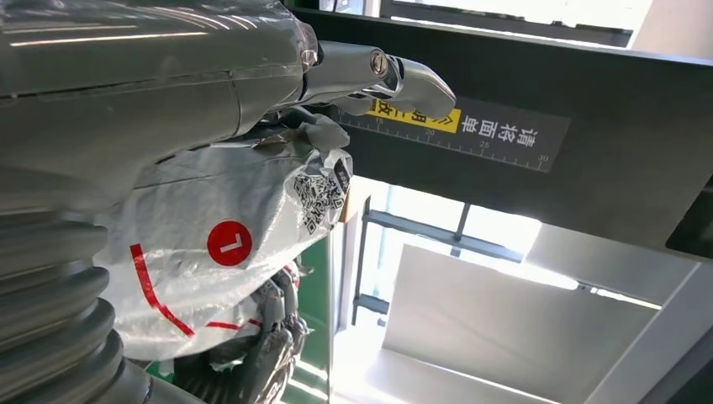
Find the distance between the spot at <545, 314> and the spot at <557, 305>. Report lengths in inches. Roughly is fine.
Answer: approx. 5 in
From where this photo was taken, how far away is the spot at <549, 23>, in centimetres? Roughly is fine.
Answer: approx. 286 cm
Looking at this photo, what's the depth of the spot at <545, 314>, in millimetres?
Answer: approx. 3082 mm
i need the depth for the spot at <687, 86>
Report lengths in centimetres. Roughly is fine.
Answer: approx. 25 cm
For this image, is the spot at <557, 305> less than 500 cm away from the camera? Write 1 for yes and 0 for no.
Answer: 1
